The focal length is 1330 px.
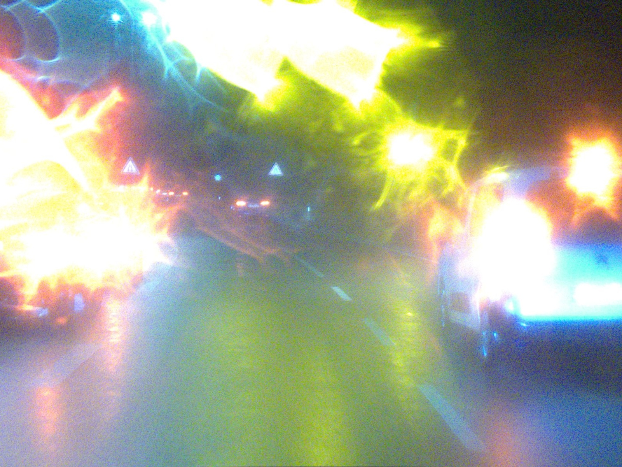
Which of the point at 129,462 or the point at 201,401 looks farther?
the point at 201,401

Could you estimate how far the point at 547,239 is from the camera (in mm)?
10994

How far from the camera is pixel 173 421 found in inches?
354

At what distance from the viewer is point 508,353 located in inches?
441

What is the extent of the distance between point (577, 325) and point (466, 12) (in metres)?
28.4

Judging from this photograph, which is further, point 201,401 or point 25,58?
point 25,58

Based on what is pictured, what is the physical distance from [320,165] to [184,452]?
6944 cm

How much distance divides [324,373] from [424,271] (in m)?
1.56

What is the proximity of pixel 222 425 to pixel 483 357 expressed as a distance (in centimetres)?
290

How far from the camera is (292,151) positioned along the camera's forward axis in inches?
3044

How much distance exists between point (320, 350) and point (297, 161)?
6404 cm

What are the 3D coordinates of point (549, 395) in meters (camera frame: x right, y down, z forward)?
(1.95, 1.31, 10.86)

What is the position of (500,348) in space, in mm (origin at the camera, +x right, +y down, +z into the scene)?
(1570, 939, 10997)

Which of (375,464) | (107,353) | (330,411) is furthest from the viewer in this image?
(107,353)

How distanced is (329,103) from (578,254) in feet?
218

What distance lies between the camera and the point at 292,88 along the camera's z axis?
253ft

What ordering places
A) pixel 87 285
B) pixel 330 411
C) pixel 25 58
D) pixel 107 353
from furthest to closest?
pixel 25 58, pixel 87 285, pixel 107 353, pixel 330 411

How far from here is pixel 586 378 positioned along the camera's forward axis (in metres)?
10.9

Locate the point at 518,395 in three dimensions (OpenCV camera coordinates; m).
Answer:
(1.70, 1.32, 10.91)

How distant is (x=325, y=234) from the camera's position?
254 feet

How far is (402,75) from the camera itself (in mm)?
51854

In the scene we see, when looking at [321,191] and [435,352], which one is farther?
[321,191]

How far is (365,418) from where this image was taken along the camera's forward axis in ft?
30.4
